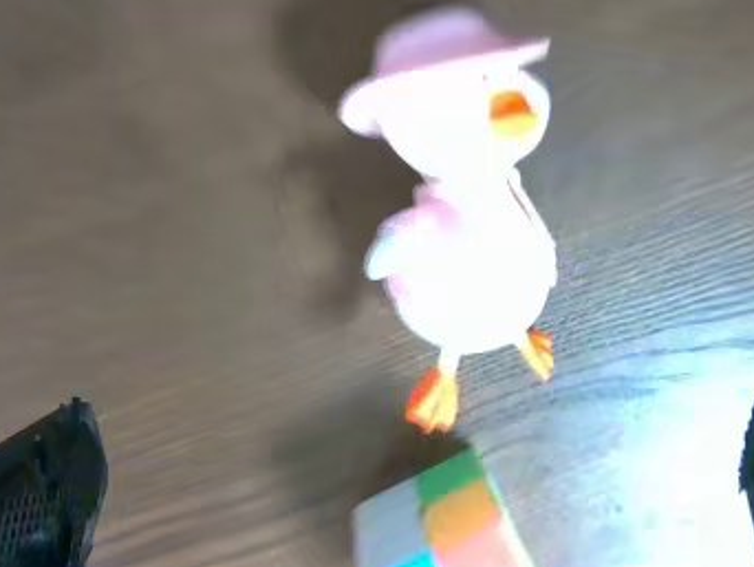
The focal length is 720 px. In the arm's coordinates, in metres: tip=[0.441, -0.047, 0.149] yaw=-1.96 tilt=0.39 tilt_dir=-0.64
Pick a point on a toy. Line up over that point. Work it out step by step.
Toy: at (453, 104)
Spot straight below the gripper: (361, 256)
Gap right in the image ≈ 0.024 m
Gap up in the image ≈ 0.051 m
Image right, in the arm's axes = (cos(yaw), sin(yaw)) = (cos(-1.96), sin(-1.96)) = (-0.379, -0.925)
Image up, in the arm's axes = (-sin(yaw), cos(yaw)) = (0.925, -0.379)
Move = gap right · image right + gap up · image up = 0.024 · (-0.379, -0.925) + 0.051 · (0.925, -0.379) = (0.038, -0.042) m
New position = tip + move = (0.441, -0.047) + (0.038, -0.042) = (0.479, -0.089) m
Length of the move = √(0.038² + (-0.042)²) = 0.057 m
Lined up to begin with (within 0.02 m)? 0.057 ≥ 0.02, so no
